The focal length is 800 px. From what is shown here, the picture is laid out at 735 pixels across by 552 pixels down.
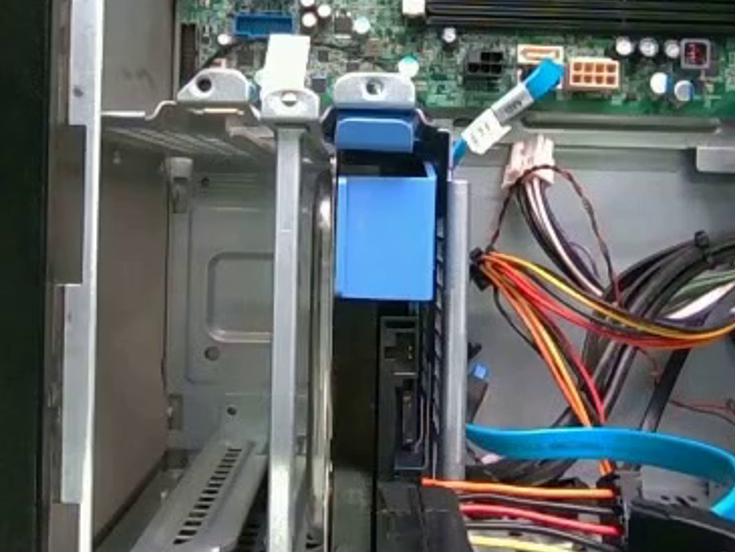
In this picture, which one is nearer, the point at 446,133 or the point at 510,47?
the point at 446,133

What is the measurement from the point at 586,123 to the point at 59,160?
221 millimetres

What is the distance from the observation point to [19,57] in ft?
0.497

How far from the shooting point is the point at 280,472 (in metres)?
0.178

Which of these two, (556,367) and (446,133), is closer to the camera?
(446,133)

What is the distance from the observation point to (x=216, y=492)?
0.864 feet

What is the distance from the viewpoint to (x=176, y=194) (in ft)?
1.062

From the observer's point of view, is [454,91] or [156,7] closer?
[156,7]

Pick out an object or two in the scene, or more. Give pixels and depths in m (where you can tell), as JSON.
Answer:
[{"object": "flat blue data cable", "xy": [673, 460]}, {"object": "disk", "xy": [387, 301], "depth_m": 0.175}]

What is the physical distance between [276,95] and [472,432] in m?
0.113

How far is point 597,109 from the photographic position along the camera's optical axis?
1.011ft

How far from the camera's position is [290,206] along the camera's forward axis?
173 mm

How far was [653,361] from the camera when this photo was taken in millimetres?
326

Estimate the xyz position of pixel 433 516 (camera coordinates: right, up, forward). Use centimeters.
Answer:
(1.2, -4.1, 14.1)

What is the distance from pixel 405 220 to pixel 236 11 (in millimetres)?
171

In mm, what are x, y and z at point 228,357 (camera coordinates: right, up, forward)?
(-57, -33, 329)

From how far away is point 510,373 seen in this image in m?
0.328

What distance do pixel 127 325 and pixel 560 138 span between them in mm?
180
